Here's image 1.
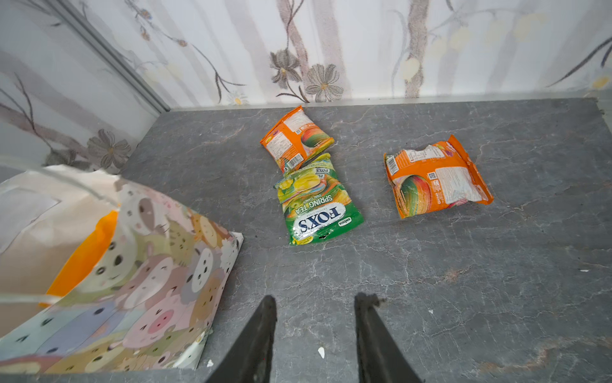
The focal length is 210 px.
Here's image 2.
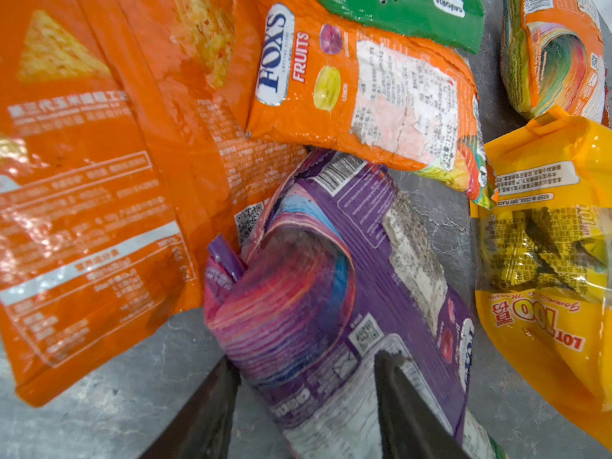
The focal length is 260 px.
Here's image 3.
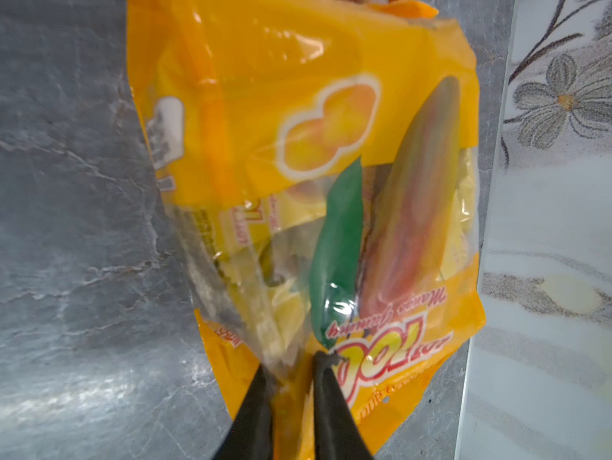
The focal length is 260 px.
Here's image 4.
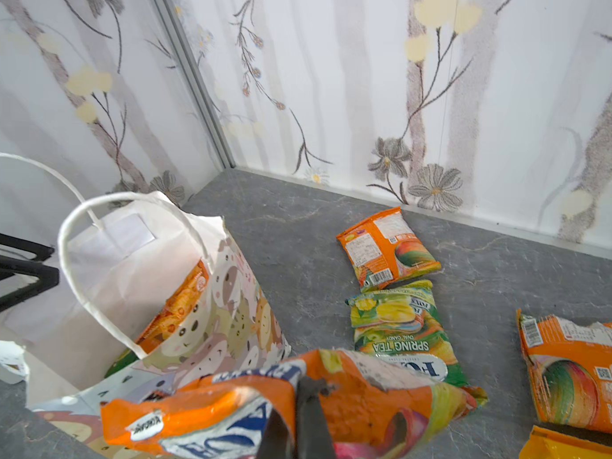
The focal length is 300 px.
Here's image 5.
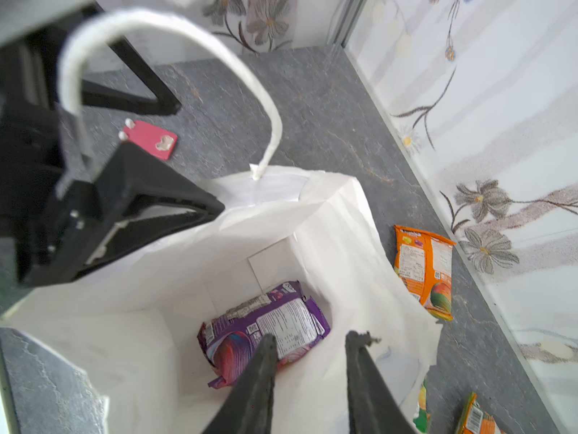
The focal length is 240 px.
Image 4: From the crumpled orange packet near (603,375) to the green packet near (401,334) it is 20cm.
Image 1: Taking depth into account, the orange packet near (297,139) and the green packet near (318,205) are 16cm apart.
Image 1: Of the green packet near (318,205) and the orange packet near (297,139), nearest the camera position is the green packet.
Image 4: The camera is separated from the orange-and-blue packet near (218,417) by 9cm.
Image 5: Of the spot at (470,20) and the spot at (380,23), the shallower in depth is the spot at (470,20).
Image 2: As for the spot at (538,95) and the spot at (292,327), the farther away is the spot at (538,95).
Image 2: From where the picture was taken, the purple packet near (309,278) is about 8cm away.
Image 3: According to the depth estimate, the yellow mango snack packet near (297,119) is 7cm from the camera.
